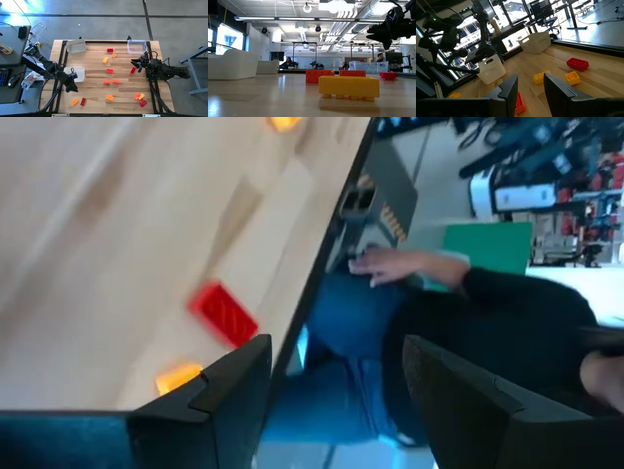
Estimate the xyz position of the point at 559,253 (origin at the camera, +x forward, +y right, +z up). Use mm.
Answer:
(3070, 2406, 418)

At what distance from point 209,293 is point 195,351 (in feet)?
0.198

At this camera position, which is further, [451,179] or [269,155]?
[451,179]

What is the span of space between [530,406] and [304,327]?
1.099 ft

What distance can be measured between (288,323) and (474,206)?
3568mm

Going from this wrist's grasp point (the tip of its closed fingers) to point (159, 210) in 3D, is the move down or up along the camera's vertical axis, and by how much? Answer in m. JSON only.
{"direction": "up", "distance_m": 0.087}

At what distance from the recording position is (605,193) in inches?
117.29

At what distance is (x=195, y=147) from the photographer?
27.0 centimetres

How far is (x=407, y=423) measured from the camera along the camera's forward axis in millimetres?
649

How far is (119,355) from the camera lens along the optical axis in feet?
0.786

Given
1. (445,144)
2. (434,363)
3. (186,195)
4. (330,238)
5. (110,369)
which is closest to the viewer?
(434,363)

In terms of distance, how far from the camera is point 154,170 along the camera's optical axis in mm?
247

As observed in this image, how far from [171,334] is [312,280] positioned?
184 millimetres

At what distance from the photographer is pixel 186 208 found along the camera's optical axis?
0.269 m

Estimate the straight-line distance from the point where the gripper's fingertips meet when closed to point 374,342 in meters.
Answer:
0.662

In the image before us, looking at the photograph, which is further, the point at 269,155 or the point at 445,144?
the point at 445,144

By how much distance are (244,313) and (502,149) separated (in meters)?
0.580

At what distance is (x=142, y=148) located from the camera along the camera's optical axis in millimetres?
239

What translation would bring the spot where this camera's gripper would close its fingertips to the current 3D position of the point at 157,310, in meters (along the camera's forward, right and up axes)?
(0.149, -0.139, 0.007)

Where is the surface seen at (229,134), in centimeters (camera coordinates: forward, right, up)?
(29.3, -7.9, 15.0)

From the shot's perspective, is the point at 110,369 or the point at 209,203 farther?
the point at 209,203

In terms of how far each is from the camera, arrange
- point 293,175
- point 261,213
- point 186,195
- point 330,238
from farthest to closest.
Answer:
point 330,238
point 293,175
point 261,213
point 186,195

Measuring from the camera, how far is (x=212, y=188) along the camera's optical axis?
0.285 meters

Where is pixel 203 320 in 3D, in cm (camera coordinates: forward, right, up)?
(29.0, -10.2, -2.3)

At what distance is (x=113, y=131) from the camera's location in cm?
22.4

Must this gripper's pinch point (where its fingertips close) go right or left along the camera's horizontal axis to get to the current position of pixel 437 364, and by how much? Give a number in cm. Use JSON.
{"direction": "right", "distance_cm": 2.3}
